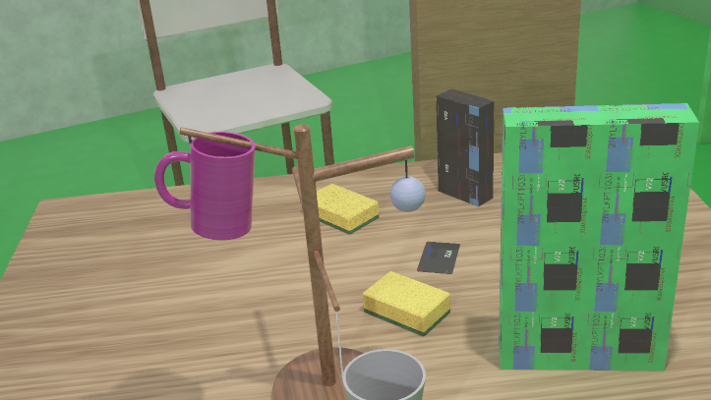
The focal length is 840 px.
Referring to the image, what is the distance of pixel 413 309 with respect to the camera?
1123 mm

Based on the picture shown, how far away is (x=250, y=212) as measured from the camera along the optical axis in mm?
884

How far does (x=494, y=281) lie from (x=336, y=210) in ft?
0.97

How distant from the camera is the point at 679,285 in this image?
1.19 meters

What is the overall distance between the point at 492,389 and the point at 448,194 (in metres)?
0.50

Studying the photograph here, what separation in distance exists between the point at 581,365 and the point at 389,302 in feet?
0.86

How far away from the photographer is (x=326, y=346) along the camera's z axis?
1.00 meters

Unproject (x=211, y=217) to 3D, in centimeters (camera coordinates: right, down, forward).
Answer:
(-14.7, 1.8, 86.1)

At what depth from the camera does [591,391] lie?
1.01 metres

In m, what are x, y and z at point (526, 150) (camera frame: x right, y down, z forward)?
(0.184, -0.053, 0.906)

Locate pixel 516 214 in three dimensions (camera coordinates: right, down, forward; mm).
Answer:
(181, 17, 945)

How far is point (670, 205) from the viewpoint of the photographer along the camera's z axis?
3.022 ft

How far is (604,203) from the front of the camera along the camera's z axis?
36.53 inches

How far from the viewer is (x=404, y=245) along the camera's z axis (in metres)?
1.33

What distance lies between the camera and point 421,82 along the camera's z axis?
7.410 feet
